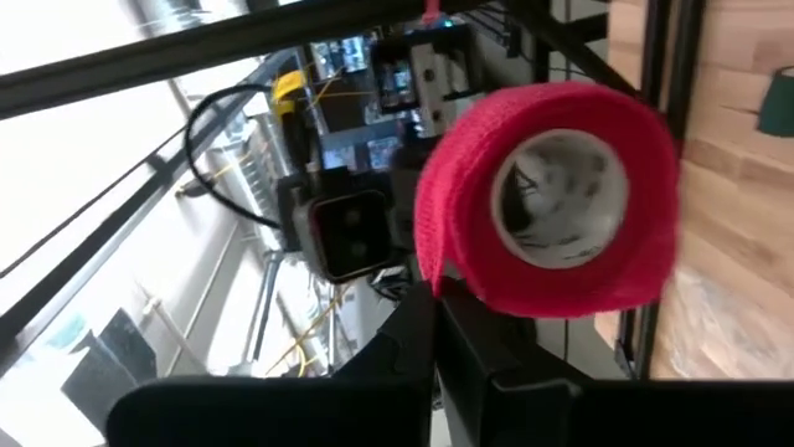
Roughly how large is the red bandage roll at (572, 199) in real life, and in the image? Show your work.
True size: about 8.1 cm
Opposite edges: (417, 199), (676, 199)
Size in pixels = 676 - 417 = 259 px
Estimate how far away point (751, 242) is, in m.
0.470
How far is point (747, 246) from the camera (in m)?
0.477
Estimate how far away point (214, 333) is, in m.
3.441
